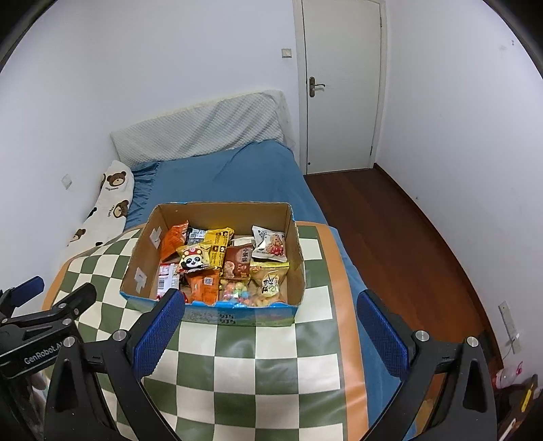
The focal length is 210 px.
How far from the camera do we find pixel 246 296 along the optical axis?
0.402m

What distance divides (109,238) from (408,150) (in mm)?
2416

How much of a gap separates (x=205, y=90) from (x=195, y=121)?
27.4cm

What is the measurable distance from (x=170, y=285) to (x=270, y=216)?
283 millimetres

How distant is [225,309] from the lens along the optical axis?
1.011ft

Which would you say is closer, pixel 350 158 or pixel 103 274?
pixel 103 274

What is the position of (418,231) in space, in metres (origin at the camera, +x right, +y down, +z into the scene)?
(1.281, 0.011, 1.486)

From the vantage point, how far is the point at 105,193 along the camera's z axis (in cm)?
114.0

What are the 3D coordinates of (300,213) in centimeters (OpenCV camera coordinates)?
(15.3, -8.2, 103.7)

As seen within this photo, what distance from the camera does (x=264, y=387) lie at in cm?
30.1

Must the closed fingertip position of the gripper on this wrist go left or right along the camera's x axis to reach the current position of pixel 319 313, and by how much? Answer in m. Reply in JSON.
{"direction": "right", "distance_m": 0.098}

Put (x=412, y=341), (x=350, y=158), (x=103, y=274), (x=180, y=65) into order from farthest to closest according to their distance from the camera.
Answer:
(x=350, y=158), (x=180, y=65), (x=103, y=274), (x=412, y=341)

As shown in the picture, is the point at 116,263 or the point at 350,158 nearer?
the point at 116,263

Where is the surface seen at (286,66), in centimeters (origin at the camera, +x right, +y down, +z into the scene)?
(13.1, -130.7, 129.4)

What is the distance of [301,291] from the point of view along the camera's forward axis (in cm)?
33.8

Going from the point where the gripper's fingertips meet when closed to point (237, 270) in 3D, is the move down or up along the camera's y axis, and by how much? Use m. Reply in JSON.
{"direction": "down", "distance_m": 0.046}

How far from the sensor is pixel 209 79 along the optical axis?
1.274 metres

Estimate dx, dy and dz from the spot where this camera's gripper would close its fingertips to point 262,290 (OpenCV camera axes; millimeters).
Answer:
(-17, 80, 261)

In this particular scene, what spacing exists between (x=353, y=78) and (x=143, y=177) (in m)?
1.986

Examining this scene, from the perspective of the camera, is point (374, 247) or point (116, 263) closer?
point (116, 263)

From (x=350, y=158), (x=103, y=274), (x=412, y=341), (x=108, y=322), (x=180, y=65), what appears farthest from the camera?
(x=350, y=158)

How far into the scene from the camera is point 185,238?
18.78 inches

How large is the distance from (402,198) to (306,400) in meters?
2.057

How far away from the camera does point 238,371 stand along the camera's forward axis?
12.64 inches

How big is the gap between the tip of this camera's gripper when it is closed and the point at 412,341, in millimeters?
89

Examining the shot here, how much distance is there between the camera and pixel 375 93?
1500mm

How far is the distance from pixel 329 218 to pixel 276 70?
4.242 ft
